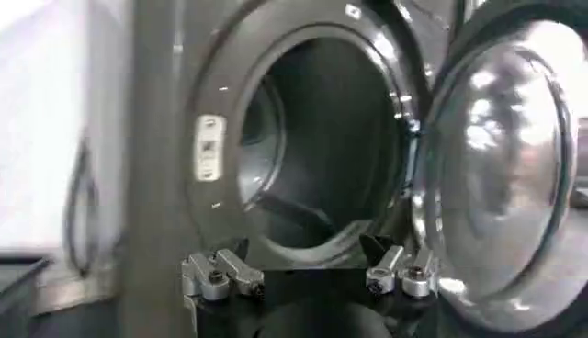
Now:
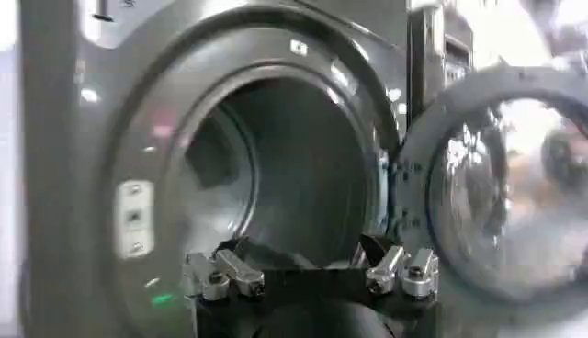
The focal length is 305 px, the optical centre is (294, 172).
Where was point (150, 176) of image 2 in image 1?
[223, 113]
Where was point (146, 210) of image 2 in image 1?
[218, 142]
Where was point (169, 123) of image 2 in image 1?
[240, 71]
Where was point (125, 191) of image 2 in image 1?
[204, 123]
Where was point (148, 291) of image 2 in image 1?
[213, 211]
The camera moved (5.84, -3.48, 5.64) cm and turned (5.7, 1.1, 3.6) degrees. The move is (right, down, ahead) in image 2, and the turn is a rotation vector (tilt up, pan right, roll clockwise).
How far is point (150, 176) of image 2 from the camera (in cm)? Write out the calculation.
Same point in image 1: (223, 113)
Lens distortion: small
Corrected for the turn = (223, 113) rotated by (-5.7, -1.1, -3.6) degrees = (215, 148)
Shift in x = 215 − 150 = 65 px
Pixels from centre = 215 − 294 = -79 px
Depth = (focal length × move right − pixels from centre × move ahead) ÷ shift = (305 × 5.84 − (-79) × 5.64) ÷ 65 = (1781.2 − (-445.56)) ÷ 65 = 2226.76 ÷ 65 = 34.3 cm
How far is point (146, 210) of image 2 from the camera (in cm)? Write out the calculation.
Same point in image 1: (218, 142)
Lens distortion: small
Corrected for the turn = (218, 142) rotated by (-5.7, -1.1, -3.6) degrees = (211, 177)
Shift in x = 211 − 146 = 65 px
Pixels from centre = 211 − 294 = -83 px
Depth = (focal length × move right − pixels from centre × move ahead) ÷ shift = (305 × 5.84 − (-83) × 5.64) ÷ 65 = (1781.2 − (-468.12)) ÷ 65 = 2249.32 ÷ 65 = 34.6 cm
